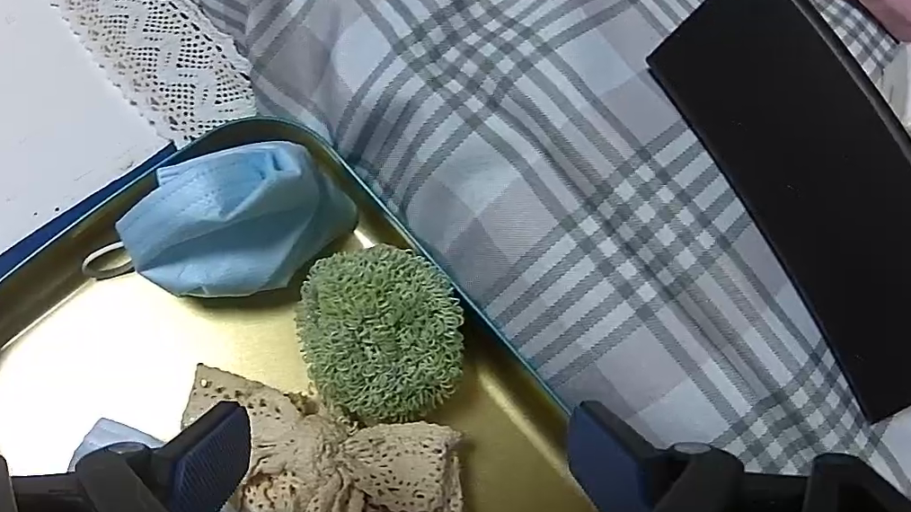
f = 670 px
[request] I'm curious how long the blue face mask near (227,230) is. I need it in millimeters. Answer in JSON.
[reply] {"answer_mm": 91}
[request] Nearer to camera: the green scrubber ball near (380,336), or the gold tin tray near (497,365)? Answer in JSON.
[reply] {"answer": "green scrubber ball"}
